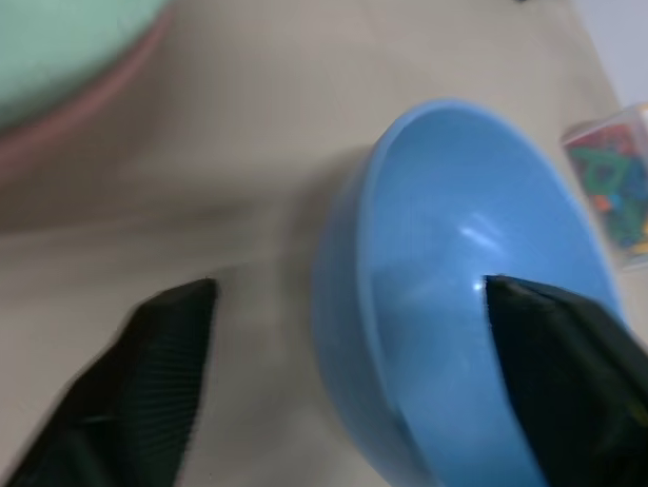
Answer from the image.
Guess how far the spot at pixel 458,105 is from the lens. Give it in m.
The spot at pixel 458,105 lies at roughly 0.141 m from the camera.
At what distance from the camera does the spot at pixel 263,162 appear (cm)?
The z-distance from the camera to the spot at pixel 263,162 is 15.4 cm.
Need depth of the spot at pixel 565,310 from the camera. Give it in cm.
The range from the camera to the spot at pixel 565,310 is 7.3 cm.
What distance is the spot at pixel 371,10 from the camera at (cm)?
From where the picture was taken, the spot at pixel 371,10 is about 23.3 cm away.
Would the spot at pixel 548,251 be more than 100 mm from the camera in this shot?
Yep
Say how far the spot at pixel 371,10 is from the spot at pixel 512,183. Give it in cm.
The distance separating the spot at pixel 371,10 and the spot at pixel 512,183 is roughly 12.8 cm.
